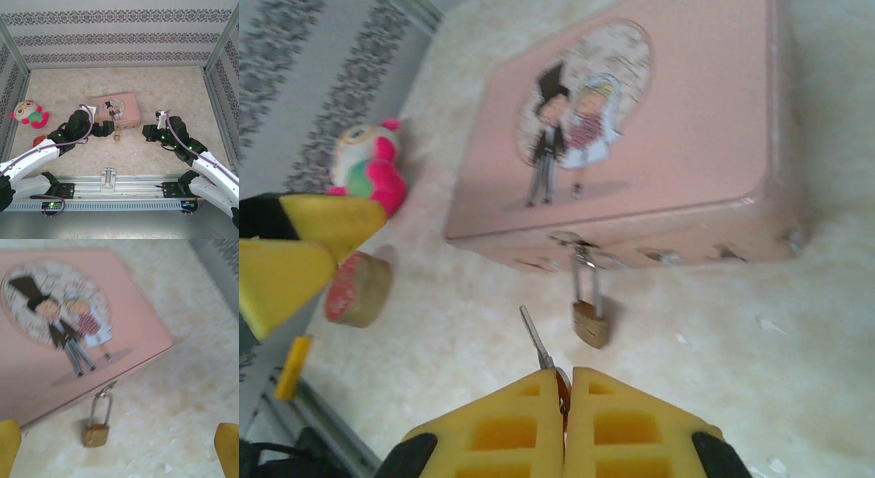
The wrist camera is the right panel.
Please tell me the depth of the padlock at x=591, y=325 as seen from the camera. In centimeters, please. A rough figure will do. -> around 27 centimeters
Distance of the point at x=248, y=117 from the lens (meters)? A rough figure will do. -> around 0.61 meters
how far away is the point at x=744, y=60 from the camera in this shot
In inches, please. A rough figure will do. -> around 8 inches
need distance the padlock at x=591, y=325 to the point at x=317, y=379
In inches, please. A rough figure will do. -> around 19 inches
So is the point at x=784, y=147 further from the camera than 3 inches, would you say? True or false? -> true
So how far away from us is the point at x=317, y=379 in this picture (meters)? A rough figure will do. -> around 0.55 meters
